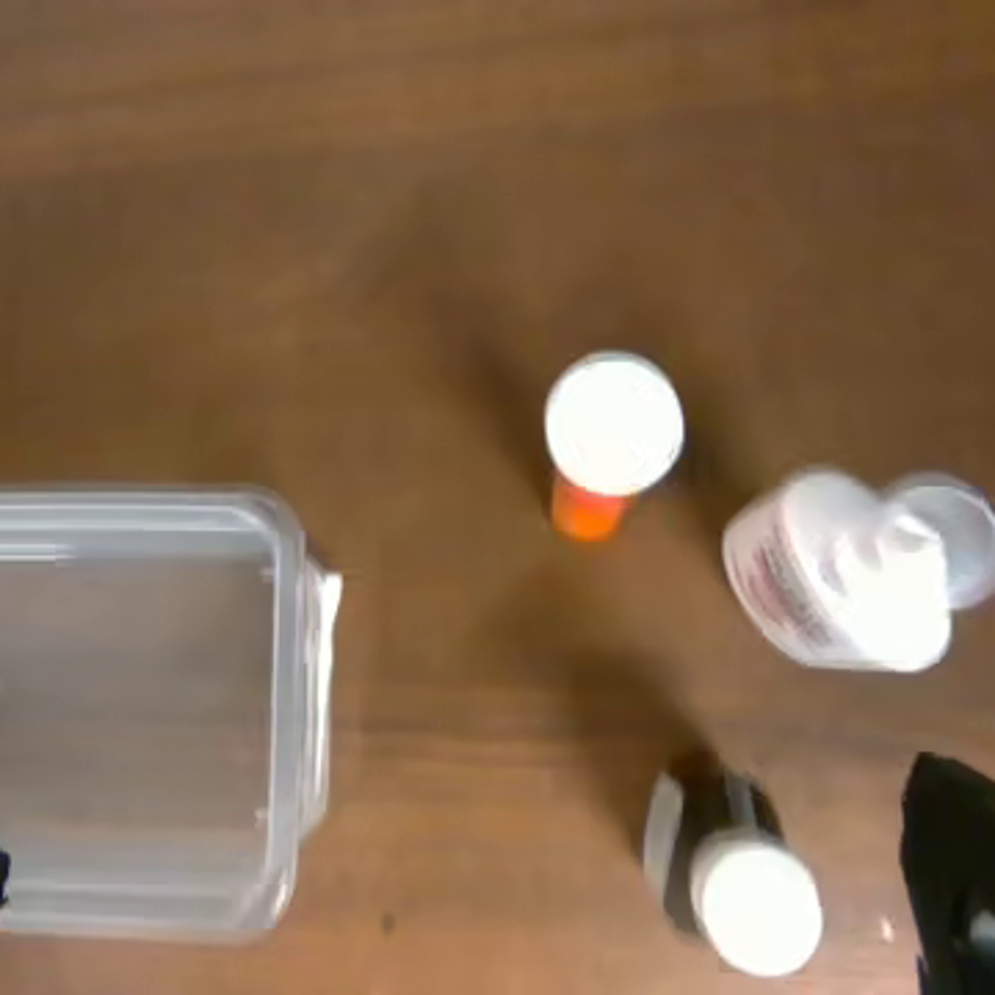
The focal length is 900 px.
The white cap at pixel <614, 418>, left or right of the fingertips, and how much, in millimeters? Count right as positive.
53

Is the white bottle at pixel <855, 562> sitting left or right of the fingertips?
right

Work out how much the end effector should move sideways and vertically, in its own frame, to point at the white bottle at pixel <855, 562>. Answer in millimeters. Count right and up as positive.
(117, -41)

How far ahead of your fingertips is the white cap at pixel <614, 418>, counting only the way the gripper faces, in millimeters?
141

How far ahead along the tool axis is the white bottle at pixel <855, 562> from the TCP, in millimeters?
133

